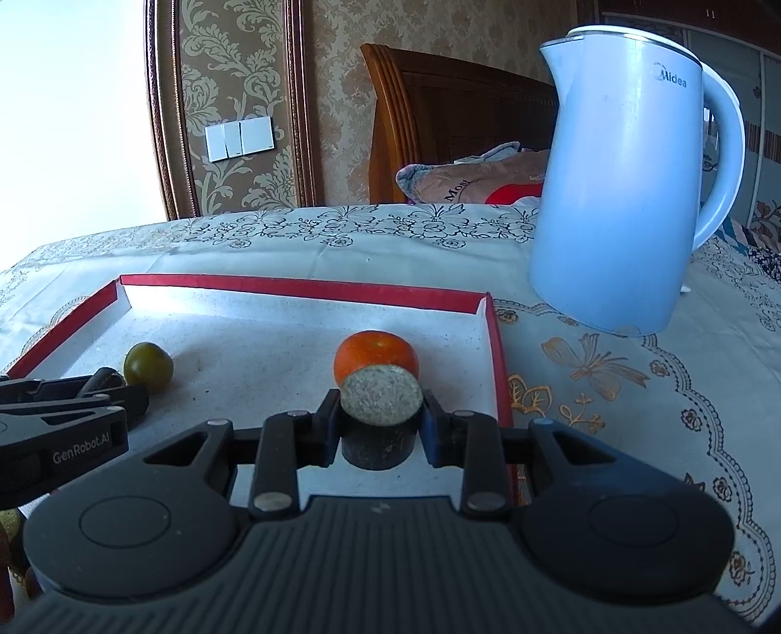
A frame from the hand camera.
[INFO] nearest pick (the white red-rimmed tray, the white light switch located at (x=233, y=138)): white red-rimmed tray
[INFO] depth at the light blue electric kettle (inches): 8
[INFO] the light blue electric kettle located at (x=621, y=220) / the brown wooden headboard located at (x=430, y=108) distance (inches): 40
